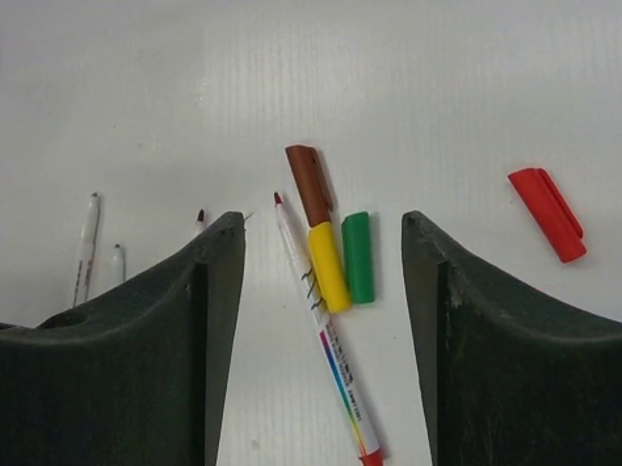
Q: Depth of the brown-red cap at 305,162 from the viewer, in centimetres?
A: ~25.3 cm.
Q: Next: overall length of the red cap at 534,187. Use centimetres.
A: ~4.0 cm.
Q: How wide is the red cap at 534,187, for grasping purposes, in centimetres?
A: ~1.3 cm.
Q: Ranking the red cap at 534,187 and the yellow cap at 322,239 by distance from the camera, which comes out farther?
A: The yellow cap.
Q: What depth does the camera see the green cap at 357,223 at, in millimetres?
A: ~240 mm.
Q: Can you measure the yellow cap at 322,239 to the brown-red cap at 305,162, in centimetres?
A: ~3.9 cm.
